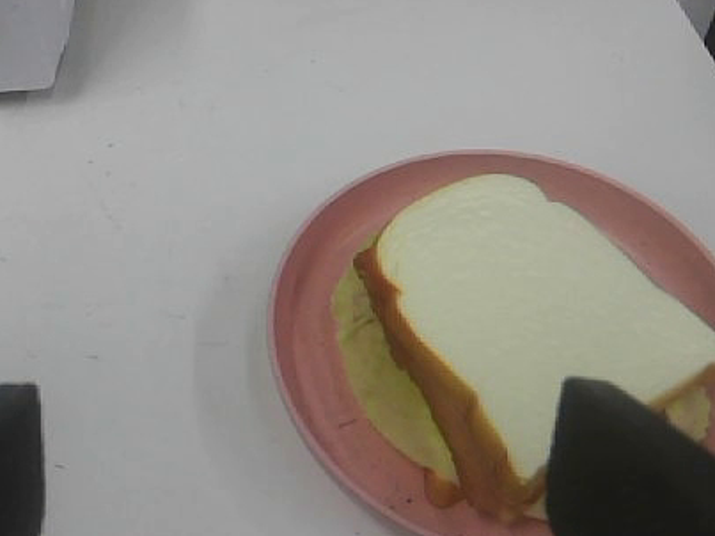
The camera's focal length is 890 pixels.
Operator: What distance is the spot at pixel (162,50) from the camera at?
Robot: The depth of the spot at pixel (162,50) is 55.5 centimetres.
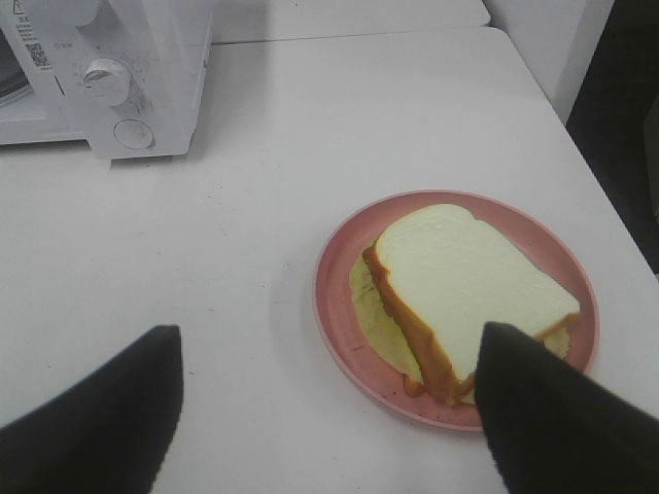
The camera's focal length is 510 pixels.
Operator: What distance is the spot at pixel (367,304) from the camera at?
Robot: The depth of the spot at pixel (367,304) is 39.0 centimetres.
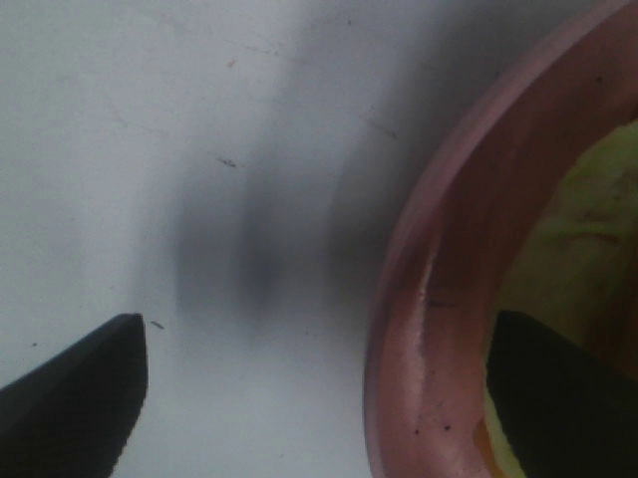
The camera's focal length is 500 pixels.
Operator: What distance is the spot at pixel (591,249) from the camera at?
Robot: The depth of the spot at pixel (591,249) is 12.3 centimetres.
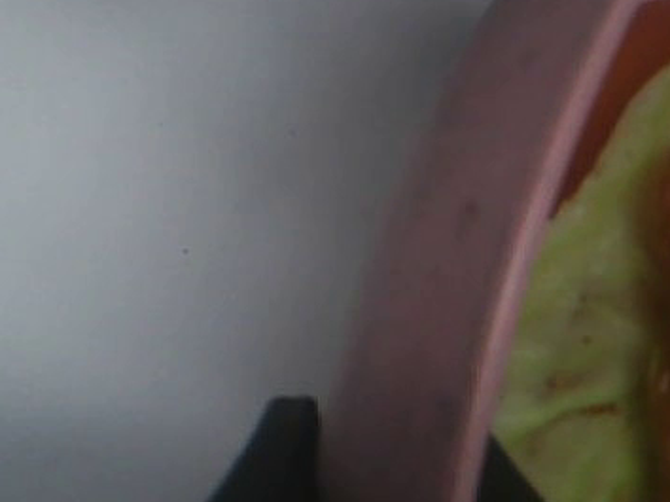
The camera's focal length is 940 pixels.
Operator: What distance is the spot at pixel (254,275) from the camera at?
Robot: The depth of the spot at pixel (254,275) is 23.6 centimetres.
